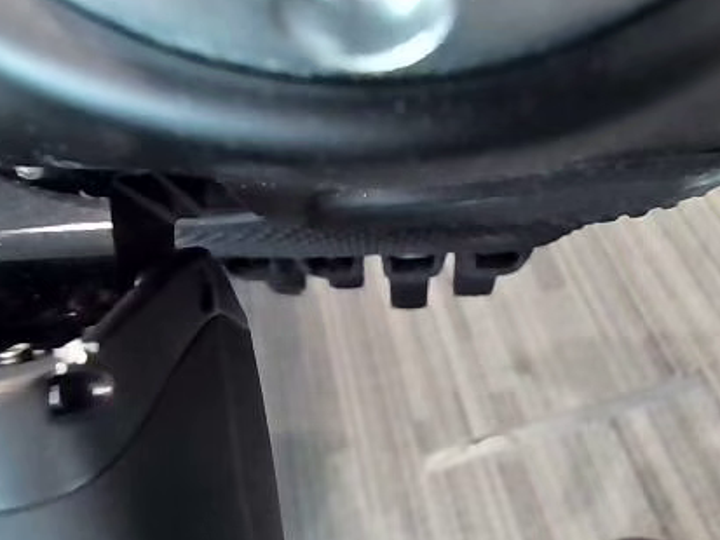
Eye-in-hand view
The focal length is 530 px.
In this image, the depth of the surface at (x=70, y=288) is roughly 5 cm.
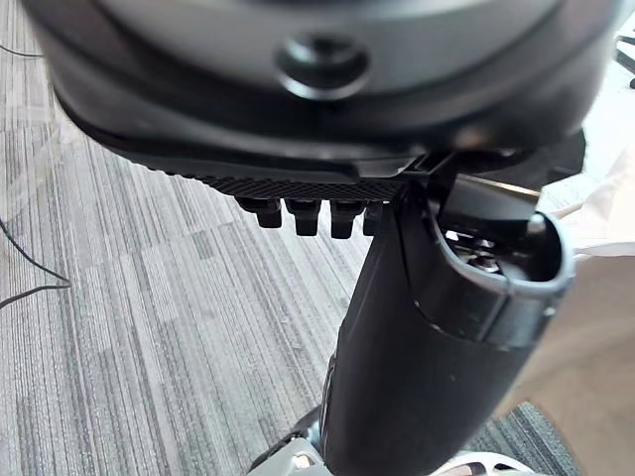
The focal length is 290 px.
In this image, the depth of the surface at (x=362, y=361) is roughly 8 cm.
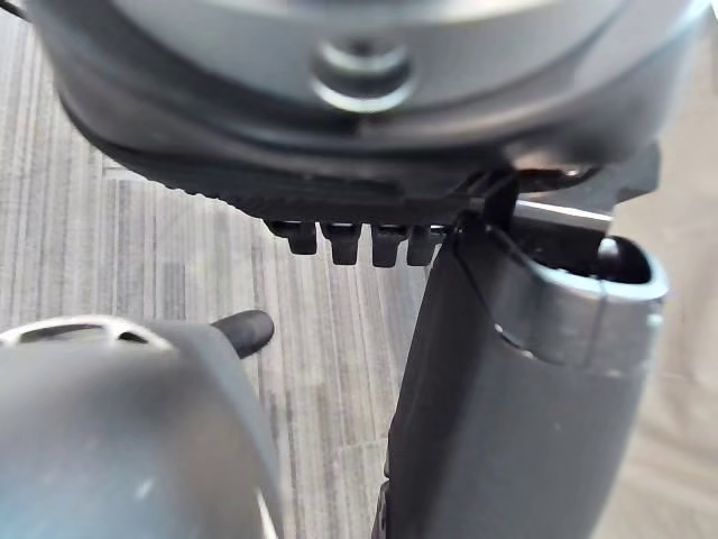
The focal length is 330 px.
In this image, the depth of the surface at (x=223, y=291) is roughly 55 cm.
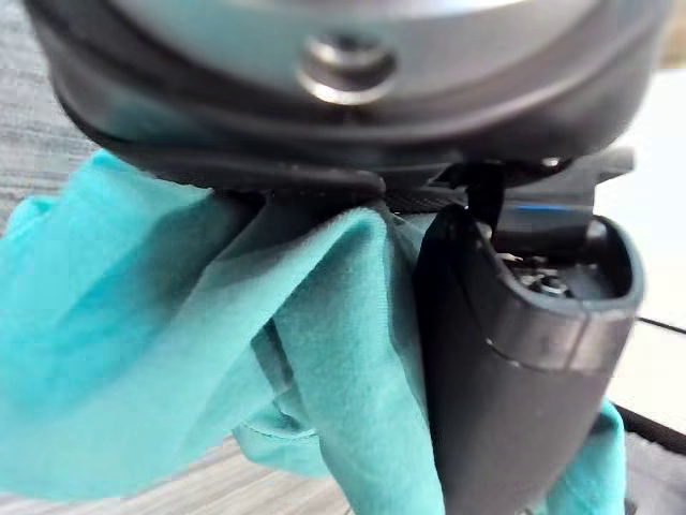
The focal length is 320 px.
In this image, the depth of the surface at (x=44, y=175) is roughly 42 cm.
